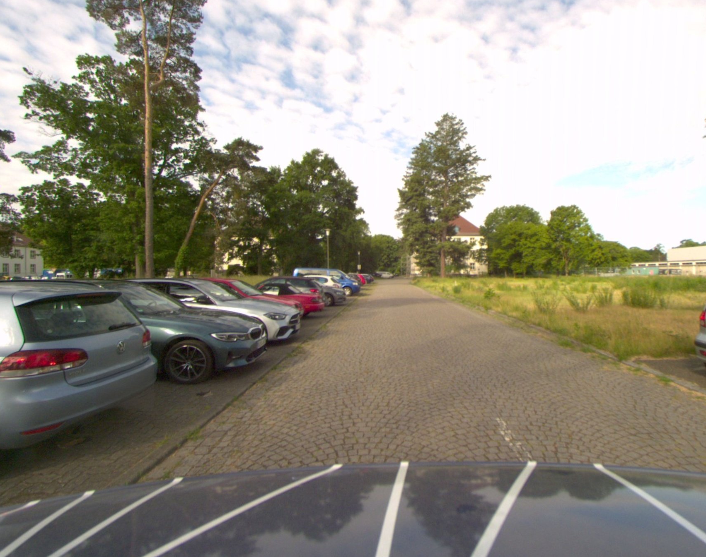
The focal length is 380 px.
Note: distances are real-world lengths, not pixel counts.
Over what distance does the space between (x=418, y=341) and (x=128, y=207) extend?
169 ft

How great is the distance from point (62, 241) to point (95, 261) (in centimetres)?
619

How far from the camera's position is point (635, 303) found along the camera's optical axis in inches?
505

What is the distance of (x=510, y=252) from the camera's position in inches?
2659

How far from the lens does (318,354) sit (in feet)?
26.9

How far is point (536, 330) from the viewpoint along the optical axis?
32.8 feet

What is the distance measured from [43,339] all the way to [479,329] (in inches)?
373

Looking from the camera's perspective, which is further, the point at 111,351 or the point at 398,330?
the point at 398,330

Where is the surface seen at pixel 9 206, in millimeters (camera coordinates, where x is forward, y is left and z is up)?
(50465, 39423, 8509)

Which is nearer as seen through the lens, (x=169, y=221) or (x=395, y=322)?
(x=395, y=322)

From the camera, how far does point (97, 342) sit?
3.99 m

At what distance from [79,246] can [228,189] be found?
107 ft

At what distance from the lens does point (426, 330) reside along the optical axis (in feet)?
35.2

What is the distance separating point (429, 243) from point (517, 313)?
54796 mm

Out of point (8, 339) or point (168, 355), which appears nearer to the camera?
point (8, 339)

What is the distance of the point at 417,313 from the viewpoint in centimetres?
1464

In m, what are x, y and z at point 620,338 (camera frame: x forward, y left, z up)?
(7.36, -5.77, -1.29)

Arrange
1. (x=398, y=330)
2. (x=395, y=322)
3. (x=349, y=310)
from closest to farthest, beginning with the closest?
(x=398, y=330), (x=395, y=322), (x=349, y=310)

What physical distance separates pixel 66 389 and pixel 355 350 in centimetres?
554

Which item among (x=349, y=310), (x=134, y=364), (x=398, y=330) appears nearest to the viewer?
(x=134, y=364)

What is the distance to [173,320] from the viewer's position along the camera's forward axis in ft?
21.3

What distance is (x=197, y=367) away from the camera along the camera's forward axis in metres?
5.73

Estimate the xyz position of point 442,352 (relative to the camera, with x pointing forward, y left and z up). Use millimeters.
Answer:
(7610, -1902, -1532)
